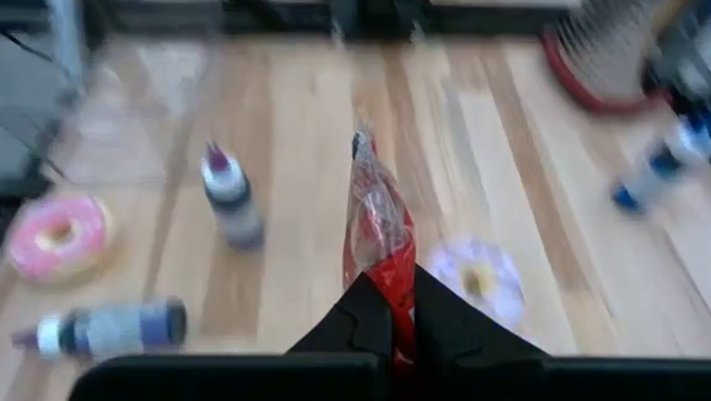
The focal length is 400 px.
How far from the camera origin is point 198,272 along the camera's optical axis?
13.75 inches

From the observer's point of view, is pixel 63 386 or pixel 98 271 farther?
pixel 98 271

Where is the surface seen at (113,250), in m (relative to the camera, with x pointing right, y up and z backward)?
(-0.219, -0.045, -0.357)

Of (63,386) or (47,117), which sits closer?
(63,386)

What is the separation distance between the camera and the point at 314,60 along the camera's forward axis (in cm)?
52.5

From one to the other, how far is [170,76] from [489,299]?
1.466ft

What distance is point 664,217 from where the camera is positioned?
15.93 inches

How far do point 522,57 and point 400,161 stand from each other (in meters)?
0.27

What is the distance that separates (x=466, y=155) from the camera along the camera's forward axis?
442mm

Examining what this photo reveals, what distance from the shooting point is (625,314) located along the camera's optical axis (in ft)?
1.13

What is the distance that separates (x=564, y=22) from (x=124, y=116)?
555mm

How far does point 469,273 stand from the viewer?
0.33 m

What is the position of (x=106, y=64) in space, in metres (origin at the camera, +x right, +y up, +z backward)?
(-0.316, 0.172, -0.502)

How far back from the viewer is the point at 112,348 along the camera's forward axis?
11.32 inches

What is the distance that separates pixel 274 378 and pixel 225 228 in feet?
1.06

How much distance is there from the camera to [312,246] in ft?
1.21

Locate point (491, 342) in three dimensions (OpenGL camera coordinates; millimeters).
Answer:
(21, -22, -61)

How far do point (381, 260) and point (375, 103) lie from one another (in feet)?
1.35

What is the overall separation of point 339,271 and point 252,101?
243mm

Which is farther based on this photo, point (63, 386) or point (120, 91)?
point (120, 91)

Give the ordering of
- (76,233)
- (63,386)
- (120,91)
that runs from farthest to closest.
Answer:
(120,91) > (76,233) > (63,386)

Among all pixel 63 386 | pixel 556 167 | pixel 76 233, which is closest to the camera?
pixel 63 386

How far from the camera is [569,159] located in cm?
44.4
